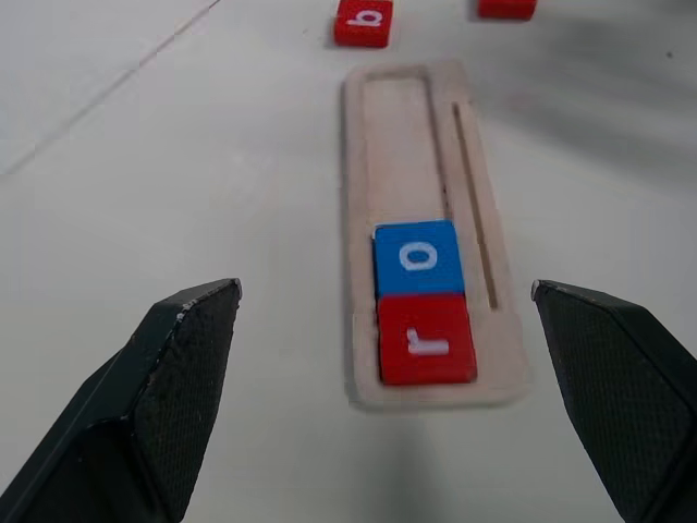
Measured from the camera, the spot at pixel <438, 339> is 6 inches away.
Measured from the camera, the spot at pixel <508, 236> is 7 inches away.
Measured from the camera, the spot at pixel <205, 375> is 3 inches away.
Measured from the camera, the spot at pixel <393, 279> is 6 inches away.
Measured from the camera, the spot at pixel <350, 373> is 6 inches away.
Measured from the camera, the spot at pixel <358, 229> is 7 inches away.
